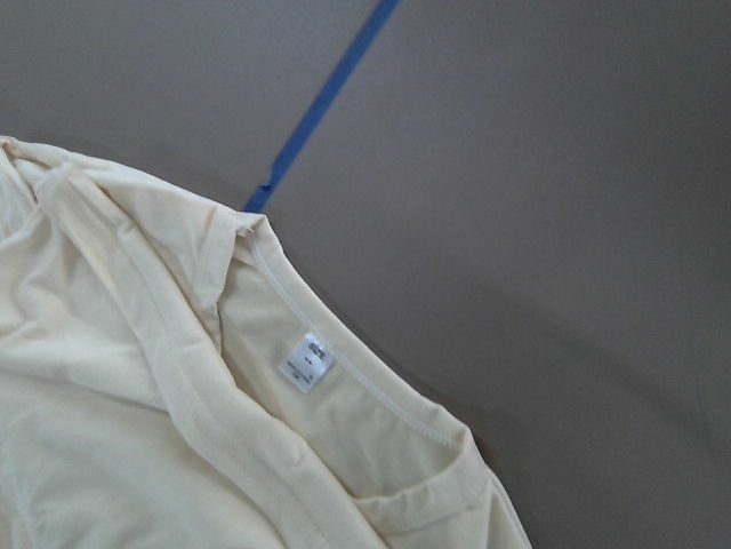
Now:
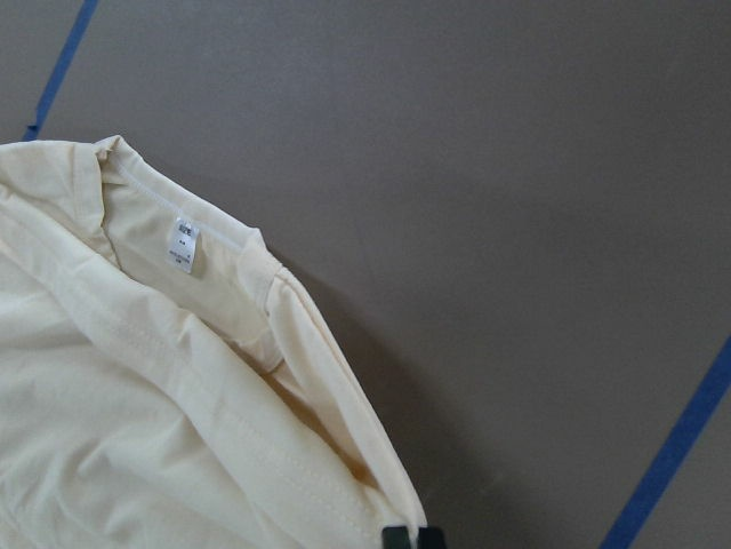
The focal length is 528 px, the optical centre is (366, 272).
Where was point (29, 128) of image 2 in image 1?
[260, 188]
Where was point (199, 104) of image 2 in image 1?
[486, 196]
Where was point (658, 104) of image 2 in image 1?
out of view
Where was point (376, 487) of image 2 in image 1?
out of view
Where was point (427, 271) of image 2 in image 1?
out of view
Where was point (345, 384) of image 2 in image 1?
out of view
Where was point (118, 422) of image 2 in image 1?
out of view
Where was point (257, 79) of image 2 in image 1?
[571, 178]
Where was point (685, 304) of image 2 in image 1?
out of view
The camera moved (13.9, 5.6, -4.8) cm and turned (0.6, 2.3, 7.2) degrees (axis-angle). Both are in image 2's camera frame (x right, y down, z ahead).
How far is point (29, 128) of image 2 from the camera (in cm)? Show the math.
In image 1: (260, 188)
Lens distortion: small
With the camera's turn undone = (260, 188) rotated by (-0.6, -2.3, -7.2) degrees = (229, 208)
Disparity in x = 229 - 29 = 200 px
Pixels from centre = 229 - 366 = -137 px
Depth = (focal length · move right - pixels from centre · move ahead) / disparity = (528 · 13.9 - (-137) · (-4.8)) / 200 = (7339.2 - 657.6) / 200 = 6681.6 / 200 = 33.4 cm
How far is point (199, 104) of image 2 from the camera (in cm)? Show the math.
In image 1: (486, 196)
Lens distortion: small
With the camera's turn undone = (486, 196) rotated by (-0.6, -2.3, -7.2) degrees = (454, 189)
Disparity in x = 454 - 199 = 255 px
Pixels from centre = 454 - 366 = 88 px
Depth = (focal length · move right - pixels from centre · move ahead) / disparity = (528 · 13.9 - 88 · (-4.8)) / 255 = (7339.2 - (-422.4)) / 255 = 7761.6 / 255 = 30.4 cm
